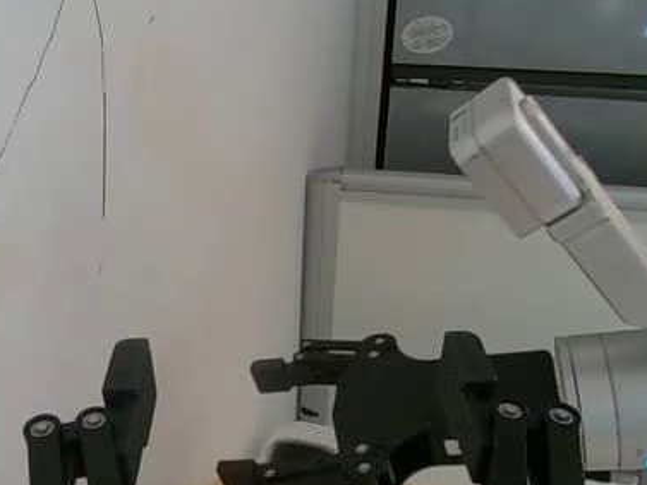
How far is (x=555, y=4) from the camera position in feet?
4.091

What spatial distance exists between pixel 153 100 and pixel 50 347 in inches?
6.17

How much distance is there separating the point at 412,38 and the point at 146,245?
101.2cm

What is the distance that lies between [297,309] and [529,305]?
335mm

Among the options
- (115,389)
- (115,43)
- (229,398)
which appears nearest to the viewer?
(115,389)

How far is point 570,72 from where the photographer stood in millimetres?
1267

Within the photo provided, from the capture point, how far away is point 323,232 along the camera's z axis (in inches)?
37.59

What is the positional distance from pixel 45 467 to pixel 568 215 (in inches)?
6.78

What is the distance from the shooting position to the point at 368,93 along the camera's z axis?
49.60 inches

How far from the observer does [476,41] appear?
4.205ft

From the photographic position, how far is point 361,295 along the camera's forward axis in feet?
3.331

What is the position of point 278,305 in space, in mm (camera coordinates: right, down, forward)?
(-55, 78, 824)

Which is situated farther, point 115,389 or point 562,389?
point 562,389

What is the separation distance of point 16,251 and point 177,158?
0.595 ft

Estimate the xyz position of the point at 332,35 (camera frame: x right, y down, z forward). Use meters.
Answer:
(0.011, -0.298, 0.999)

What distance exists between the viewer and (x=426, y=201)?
977mm

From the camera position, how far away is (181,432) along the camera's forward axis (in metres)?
0.494

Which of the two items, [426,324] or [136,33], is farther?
[426,324]

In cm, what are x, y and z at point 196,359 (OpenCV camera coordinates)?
(-9.9, 9.1, 51.4)

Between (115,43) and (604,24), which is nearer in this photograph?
(115,43)

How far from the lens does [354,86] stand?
1258 mm

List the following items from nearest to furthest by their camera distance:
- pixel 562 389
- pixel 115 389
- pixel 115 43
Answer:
pixel 115 389
pixel 562 389
pixel 115 43

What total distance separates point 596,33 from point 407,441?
3.846ft
